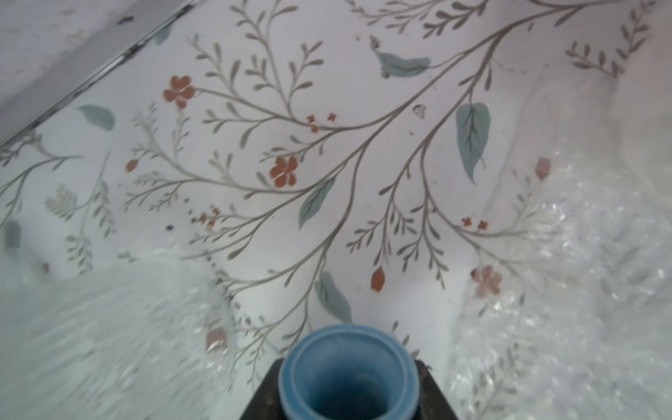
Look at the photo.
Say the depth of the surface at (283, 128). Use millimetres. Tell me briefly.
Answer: Roughly 154 millimeters from the viewpoint.
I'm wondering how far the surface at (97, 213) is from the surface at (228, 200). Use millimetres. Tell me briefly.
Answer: Looks like 88 millimeters.
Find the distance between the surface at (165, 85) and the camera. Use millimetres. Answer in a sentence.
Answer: The camera is 172 millimeters from the surface at (165, 85).
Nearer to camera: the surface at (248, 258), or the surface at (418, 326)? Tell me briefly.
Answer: The surface at (418, 326), I think.
